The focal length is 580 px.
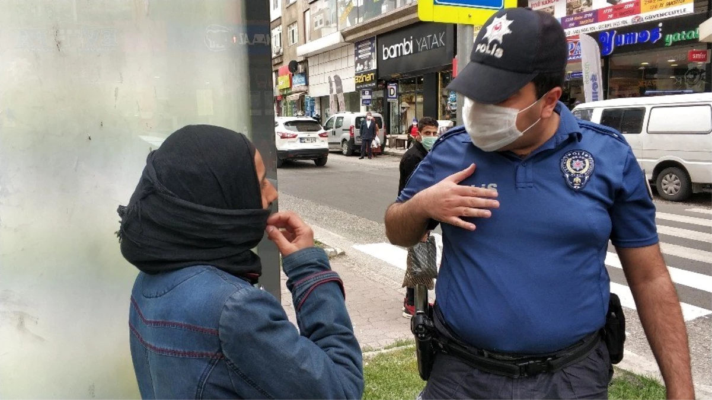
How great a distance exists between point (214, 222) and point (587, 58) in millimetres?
12067

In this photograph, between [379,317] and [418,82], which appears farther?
[418,82]

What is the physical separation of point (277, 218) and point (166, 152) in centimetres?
36

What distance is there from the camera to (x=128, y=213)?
1.34 meters

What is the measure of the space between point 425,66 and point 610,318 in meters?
23.9

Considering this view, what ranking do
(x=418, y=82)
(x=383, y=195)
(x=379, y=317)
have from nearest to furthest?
1. (x=379, y=317)
2. (x=383, y=195)
3. (x=418, y=82)

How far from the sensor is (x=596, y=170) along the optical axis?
1.77 m

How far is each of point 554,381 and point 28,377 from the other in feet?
6.30

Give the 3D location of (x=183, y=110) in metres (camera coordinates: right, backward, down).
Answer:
(-0.75, -2.52, -0.39)

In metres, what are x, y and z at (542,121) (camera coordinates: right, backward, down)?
(0.59, -1.83, -0.25)

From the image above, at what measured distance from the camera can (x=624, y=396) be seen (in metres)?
3.57

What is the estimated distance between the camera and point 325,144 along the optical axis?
19.4m

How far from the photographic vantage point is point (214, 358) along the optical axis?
124 cm

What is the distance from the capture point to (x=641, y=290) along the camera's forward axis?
185 centimetres

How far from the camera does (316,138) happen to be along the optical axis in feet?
62.7

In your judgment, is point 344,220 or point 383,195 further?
point 383,195

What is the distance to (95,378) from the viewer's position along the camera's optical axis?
233cm

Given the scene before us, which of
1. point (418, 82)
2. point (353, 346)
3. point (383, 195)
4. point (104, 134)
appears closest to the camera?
point (353, 346)

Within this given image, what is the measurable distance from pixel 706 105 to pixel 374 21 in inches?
773

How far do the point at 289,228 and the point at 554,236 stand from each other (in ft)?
2.57

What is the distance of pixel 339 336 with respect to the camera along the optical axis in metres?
1.44

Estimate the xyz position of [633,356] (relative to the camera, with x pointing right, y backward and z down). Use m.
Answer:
(2.08, -4.34, 1.17)
